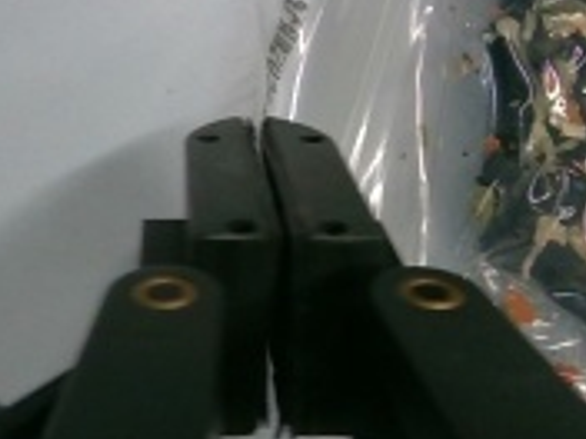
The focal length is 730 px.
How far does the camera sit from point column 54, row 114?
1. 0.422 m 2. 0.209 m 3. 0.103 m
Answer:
3
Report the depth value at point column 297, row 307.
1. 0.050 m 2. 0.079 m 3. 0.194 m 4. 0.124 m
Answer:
2
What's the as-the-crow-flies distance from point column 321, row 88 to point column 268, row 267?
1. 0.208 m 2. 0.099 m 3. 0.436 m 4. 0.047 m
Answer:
4
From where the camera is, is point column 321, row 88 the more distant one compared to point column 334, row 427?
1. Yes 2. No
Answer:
1
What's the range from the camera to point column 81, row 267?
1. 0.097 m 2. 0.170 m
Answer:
1
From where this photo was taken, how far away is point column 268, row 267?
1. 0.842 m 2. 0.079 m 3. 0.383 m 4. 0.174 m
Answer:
2
